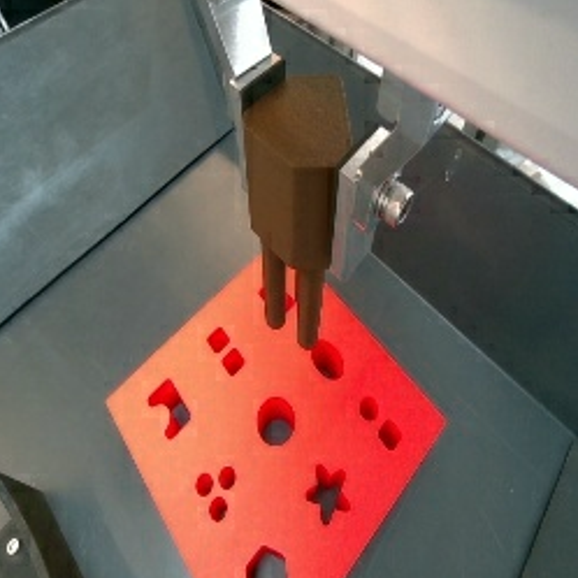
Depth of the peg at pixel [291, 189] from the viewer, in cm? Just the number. 11.8
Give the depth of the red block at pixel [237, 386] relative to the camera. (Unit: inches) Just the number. 13.7
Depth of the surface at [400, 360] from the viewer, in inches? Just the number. 16.3
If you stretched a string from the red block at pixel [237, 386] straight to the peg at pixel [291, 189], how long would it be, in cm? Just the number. 25.3
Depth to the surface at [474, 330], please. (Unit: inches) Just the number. 16.0
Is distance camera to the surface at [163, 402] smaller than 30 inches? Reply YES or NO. YES.
